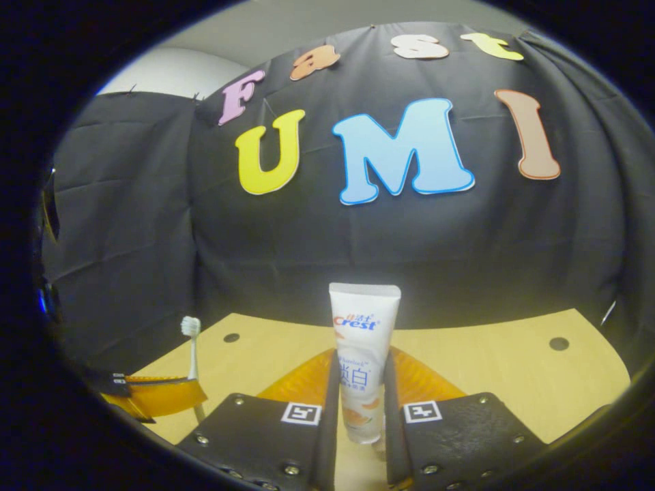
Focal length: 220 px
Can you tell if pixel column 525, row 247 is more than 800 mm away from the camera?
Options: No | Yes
No
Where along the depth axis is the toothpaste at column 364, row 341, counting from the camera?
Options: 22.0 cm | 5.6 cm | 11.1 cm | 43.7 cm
11.1 cm
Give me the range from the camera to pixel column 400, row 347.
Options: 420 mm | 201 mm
420 mm
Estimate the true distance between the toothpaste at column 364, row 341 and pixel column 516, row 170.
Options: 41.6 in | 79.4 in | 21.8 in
21.8 in
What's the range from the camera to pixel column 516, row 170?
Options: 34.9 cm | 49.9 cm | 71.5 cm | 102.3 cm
34.9 cm
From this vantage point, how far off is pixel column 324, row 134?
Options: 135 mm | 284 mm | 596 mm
596 mm
